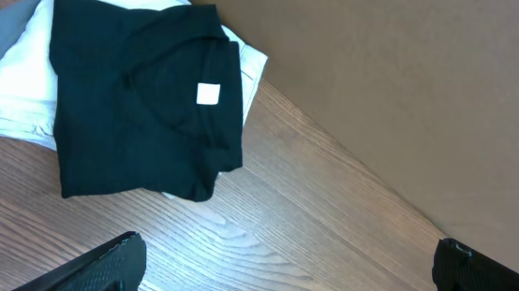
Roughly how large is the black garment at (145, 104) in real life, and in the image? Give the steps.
Physical span ≈ 21.6 cm
Edge pixels: (143, 187), (148, 11)
Span in pixels = √((148 - 143)² + (187 - 11)²) = 176 px
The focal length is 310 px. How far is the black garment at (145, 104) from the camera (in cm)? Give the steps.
Distance = focal length · physical span / span in pixels = 310 · 21.6 / 176 = 38.0 cm
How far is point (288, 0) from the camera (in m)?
0.399
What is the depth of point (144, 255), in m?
0.095
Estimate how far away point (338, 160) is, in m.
0.618
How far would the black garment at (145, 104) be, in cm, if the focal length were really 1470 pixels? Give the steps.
Distance = focal length · physical span / span in pixels = 1470 · 21.6 / 176 = 180.4 cm
